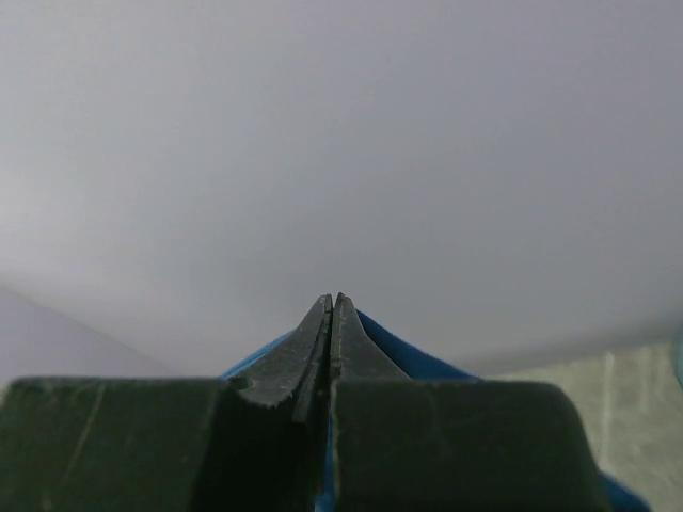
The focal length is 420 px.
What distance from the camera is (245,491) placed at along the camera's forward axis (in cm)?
4.3

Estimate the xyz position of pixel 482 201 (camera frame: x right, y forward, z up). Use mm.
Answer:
(135, 427, 54)

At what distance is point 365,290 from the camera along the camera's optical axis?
58.0cm

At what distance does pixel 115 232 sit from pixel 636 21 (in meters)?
0.618

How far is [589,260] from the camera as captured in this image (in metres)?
0.467

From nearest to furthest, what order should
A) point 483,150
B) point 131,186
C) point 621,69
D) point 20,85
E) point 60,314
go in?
point 621,69 < point 483,150 < point 20,85 < point 131,186 < point 60,314

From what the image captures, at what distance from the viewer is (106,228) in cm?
58.1

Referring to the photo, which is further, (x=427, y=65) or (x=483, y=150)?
(x=483, y=150)

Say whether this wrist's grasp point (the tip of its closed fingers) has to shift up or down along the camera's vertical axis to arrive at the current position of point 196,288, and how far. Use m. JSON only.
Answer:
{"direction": "down", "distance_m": 0.036}

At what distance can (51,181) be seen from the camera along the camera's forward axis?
528 millimetres

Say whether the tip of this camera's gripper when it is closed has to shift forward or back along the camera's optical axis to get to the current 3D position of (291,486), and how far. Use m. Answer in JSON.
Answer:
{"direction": "back", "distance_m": 0.085}

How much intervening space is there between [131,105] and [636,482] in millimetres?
701

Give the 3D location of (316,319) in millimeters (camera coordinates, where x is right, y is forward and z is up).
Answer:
(-10, 118, -18)

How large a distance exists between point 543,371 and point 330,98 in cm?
53.3

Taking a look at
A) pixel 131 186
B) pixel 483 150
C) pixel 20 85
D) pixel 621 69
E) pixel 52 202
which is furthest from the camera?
pixel 52 202

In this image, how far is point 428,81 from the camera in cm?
34.3

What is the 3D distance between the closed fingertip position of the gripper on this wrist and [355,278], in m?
0.413

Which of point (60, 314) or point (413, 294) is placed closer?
point (413, 294)

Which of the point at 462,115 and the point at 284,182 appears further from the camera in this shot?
the point at 284,182

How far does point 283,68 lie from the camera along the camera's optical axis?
0.357 metres

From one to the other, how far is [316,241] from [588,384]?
0.438 m

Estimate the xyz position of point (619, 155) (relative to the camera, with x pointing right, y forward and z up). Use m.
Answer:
(0.235, 0.363, 0.086)

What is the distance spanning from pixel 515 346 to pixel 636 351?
6.16 inches

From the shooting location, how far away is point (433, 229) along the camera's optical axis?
47.0 cm

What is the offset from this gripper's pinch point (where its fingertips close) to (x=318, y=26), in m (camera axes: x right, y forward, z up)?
(-0.019, 0.176, 0.196)

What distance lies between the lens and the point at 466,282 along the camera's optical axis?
52.9 centimetres

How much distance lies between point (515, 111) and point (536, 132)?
2.9cm
